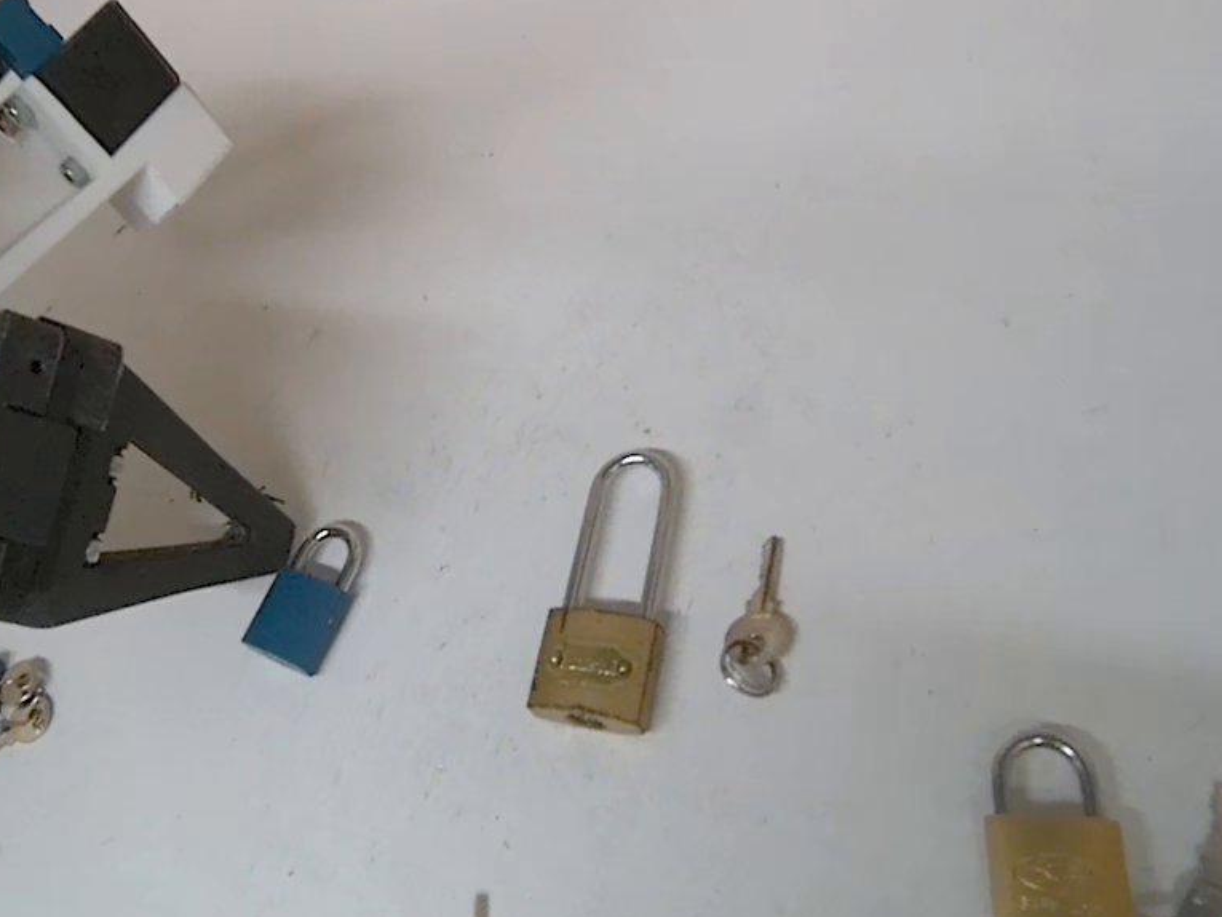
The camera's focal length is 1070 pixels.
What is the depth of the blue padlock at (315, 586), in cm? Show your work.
True size ≈ 4.5 cm
Edge pixels: (277, 660), (347, 526)
Apparent size = √((347 - 277)² + (660 - 526)²) = 151 px
Depth = focal length · true size / apparent size = 1070 · 4.5 / 151 = 31.9 cm
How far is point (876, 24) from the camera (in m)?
0.35
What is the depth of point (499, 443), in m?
0.33
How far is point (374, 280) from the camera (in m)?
0.38
